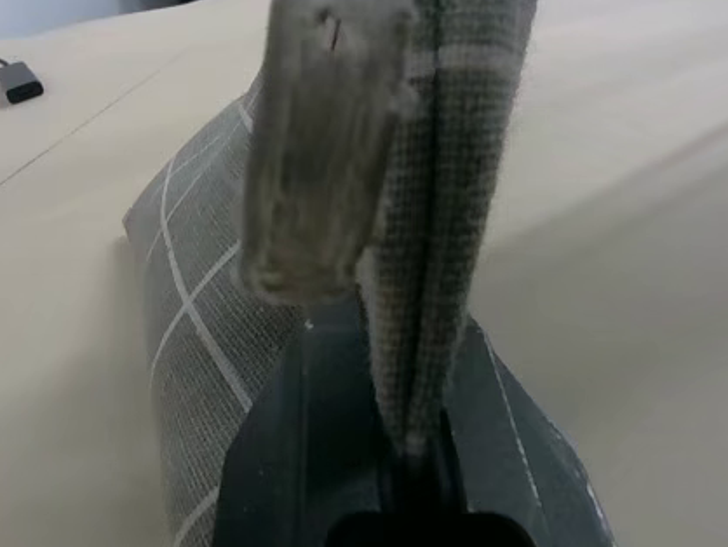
Between pixel (13, 237) and pixel (612, 190), the one closer to the camera is pixel (612, 190).
Measured point to point, pixel (640, 93) and pixel (481, 345) are twenty-seven centimetres apart.
Pixel (481, 345) lies at roughly seven centimetres from the camera.
